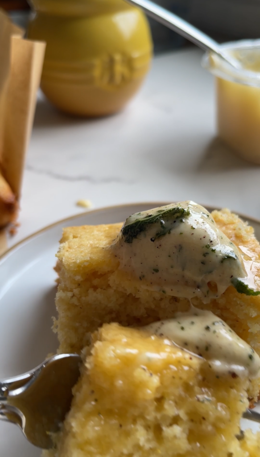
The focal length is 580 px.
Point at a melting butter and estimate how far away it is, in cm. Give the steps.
Location: (179, 252)
Edges: (120, 234), (245, 272)
Size in the image = sqrt((245 - 120)**2 + (272 - 234)**2) = 131 px
Actual size ~ 3.8 cm
Distance = focal length * actual size / size in the image = 580 * 3.8 / 131 = 16.8 cm
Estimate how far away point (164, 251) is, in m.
0.169
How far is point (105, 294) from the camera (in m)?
0.178
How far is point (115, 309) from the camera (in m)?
0.182
